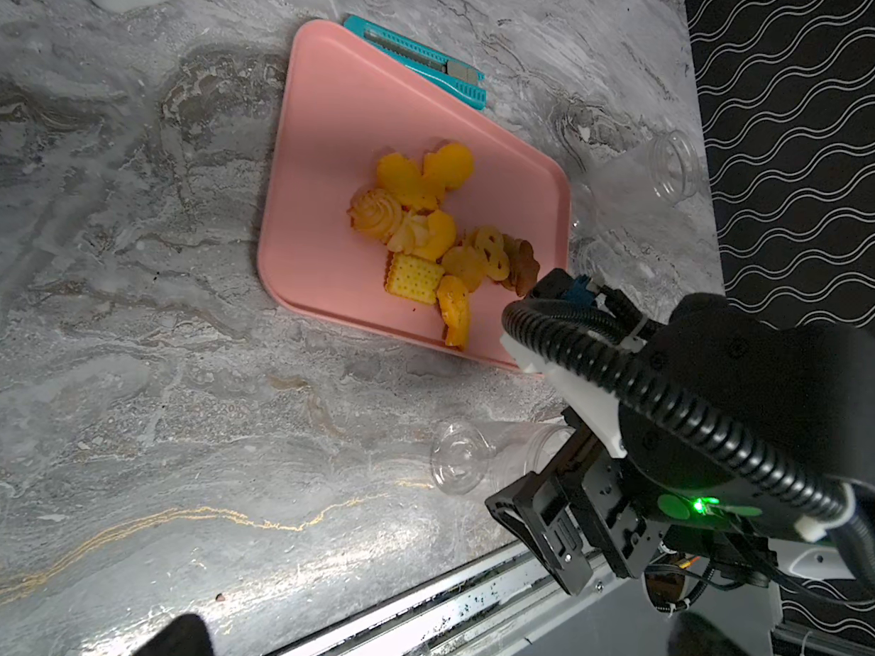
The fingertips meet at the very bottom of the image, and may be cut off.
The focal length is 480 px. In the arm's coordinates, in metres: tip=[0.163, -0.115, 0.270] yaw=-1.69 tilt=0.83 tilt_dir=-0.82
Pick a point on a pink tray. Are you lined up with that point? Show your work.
Pink tray: at (332, 120)
Spot straight below the gripper: (209, 507)
Error right in the picture ≈ 0.070 m
Error up in the picture ≈ 0.271 m
Picture right, in the arm's axes = (cos(yaw), sin(yaw)) = (cos(-1.69), sin(-1.69)) = (-0.119, -0.993)
Picture up, in the arm's axes = (-sin(yaw), cos(yaw)) = (0.993, -0.119)
Move = error right * picture right + error up * picture up = 0.070 * (-0.119, -0.993) + 0.271 * (0.993, -0.119) = (0.261, -0.102) m
Target = tip + move = (0.163, -0.115) + (0.261, -0.102) = (0.424, -0.217) m
Length of the move = sqrt(0.261^2 + (-0.102)^2) = 0.280 m
Lined up (within 0.02 m)? 0.280 >= 0.02, so no
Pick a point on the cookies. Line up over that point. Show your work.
Cookies: at (428, 232)
Spot straight below the gripper: (209, 507)
Error right in the picture ≈ 0.148 m
Error up in the picture ≈ 0.198 m
Picture right, in the arm's axes = (cos(yaw), sin(yaw)) = (cos(-1.69), sin(-1.69)) = (-0.119, -0.993)
Picture up, in the arm's axes = (-sin(yaw), cos(yaw)) = (0.993, -0.119)
Move = error right * picture right + error up * picture up = 0.148 * (-0.119, -0.993) + 0.198 * (0.993, -0.119) = (0.179, -0.171) m
Target = tip + move = (0.163, -0.115) + (0.179, -0.171) = (0.342, -0.286) m
Length of the move = sqrt(0.179^2 + (-0.171)^2) = 0.248 m
Lined up to begin with (within 0.02 m)? 0.248 >= 0.02, so no
